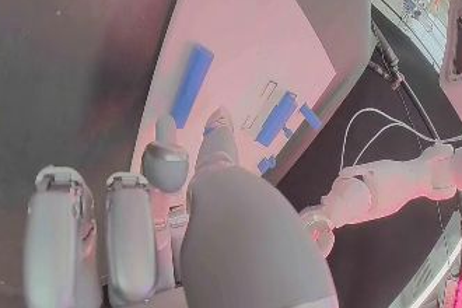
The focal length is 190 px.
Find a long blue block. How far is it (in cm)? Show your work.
Pixel: (287, 107)
Edge pixels: (260, 143), (294, 95)
Size in the image = √((294 - 260)² + (143 - 95)²) = 59 px
Physical size ≈ 6.5 cm
Distance = focal length · physical size / size in the image = 190 · 6.5 / 59 = 20.9 cm
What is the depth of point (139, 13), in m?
0.084
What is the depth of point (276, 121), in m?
0.216
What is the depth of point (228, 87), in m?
0.163
